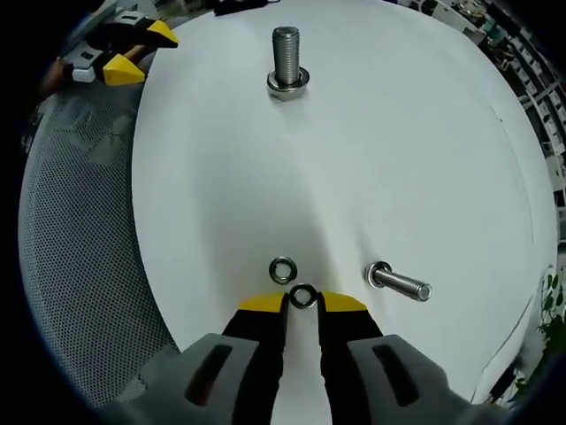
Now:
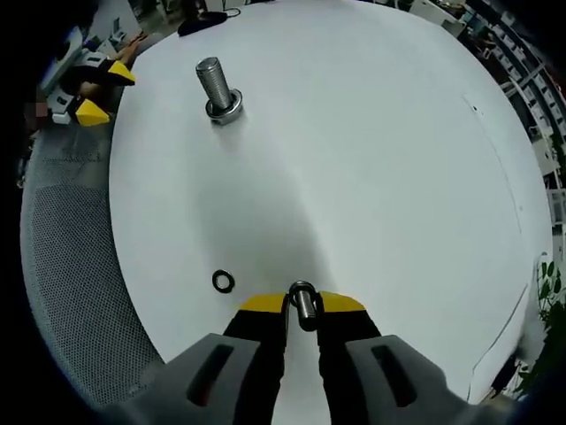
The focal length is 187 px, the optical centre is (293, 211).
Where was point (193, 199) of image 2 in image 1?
[247, 175]
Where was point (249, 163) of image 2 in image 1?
[315, 143]
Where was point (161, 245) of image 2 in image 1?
[199, 226]
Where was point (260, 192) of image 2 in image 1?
[328, 175]
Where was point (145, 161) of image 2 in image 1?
[182, 130]
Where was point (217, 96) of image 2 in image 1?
[285, 69]
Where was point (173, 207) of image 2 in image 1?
[220, 183]
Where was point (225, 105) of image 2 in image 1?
[289, 81]
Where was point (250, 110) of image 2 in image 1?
[312, 91]
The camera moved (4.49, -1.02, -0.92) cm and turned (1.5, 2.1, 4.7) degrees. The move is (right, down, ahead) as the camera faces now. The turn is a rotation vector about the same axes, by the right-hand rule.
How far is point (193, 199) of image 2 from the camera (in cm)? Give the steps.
Same point in image 1: (247, 175)
Lens distortion: too large to triangulate
Estimated depth: about 14.5 cm
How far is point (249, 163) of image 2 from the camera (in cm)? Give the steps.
Same point in image 1: (315, 143)
Lens distortion: small
Without the rotation = (315, 143) rotated by (-1.5, -2.1, -4.7) degrees = (303, 147)
Shift in x = 303 - 249 = 54 px
Pixels from centre = 303 - 293 = 10 px
Depth = (focal length * move right - pixels from centre * move ahead) / shift = (187 * 4.49 - 10 * (-0.92)) / 54 = (839.63 - (-9.2)) / 54 = 848.83 / 54 = 15.7 cm
